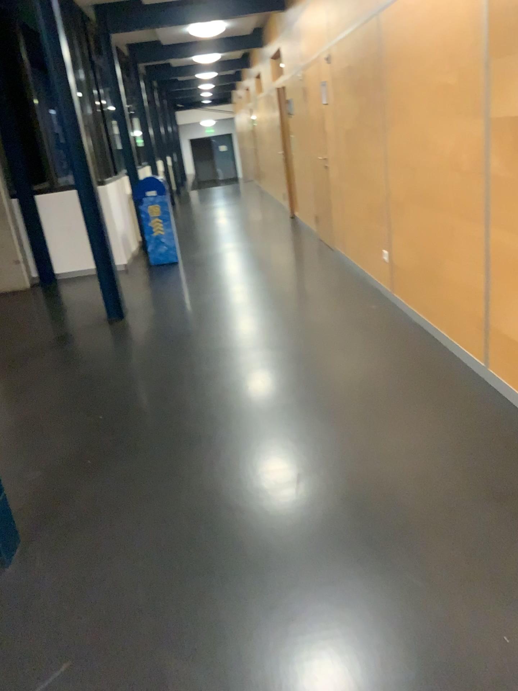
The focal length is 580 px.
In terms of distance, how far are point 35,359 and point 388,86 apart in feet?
10.7

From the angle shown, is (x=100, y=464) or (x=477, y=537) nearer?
(x=477, y=537)

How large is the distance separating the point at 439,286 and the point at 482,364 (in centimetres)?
64

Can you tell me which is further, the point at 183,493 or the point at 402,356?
the point at 402,356

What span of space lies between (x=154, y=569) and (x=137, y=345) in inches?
99.1

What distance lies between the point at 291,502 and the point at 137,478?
29.8 inches

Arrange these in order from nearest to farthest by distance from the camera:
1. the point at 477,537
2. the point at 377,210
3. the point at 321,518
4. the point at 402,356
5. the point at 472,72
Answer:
the point at 477,537 → the point at 321,518 → the point at 472,72 → the point at 402,356 → the point at 377,210

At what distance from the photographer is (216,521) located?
2273mm

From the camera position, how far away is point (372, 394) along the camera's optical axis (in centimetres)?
314

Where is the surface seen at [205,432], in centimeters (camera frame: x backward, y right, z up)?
(-298, -27, -48)

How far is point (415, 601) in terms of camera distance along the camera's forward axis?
5.76 ft

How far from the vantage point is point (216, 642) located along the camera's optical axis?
5.64 ft

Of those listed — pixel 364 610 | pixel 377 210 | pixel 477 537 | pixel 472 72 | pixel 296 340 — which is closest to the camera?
pixel 364 610

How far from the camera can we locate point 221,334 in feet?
14.4

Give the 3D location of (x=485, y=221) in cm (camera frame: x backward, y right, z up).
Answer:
(-277, 109, 56)

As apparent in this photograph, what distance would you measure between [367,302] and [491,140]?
7.08 feet

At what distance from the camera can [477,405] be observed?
9.43 feet

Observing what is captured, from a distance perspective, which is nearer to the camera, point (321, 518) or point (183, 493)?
point (321, 518)

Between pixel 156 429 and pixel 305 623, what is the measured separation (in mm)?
1541

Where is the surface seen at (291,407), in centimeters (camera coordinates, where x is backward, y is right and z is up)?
(-312, 18, -38)

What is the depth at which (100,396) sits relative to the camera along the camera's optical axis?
3.58 m

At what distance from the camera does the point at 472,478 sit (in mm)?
2314

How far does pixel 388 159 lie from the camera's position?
4168 millimetres
